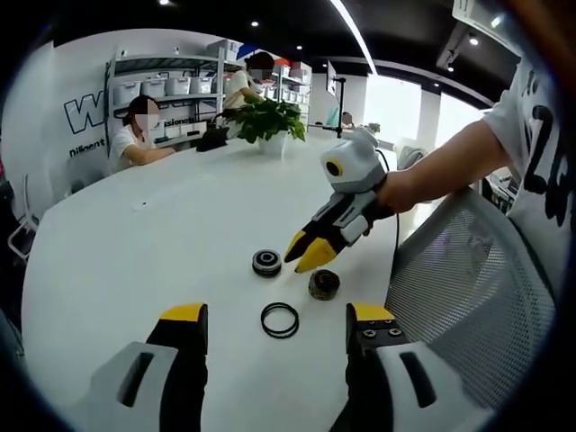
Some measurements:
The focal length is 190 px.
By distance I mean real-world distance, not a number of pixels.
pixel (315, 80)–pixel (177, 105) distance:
418.2 cm
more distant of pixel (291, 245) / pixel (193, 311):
pixel (291, 245)
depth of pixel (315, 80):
447.0 cm
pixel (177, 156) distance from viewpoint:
91.0 cm
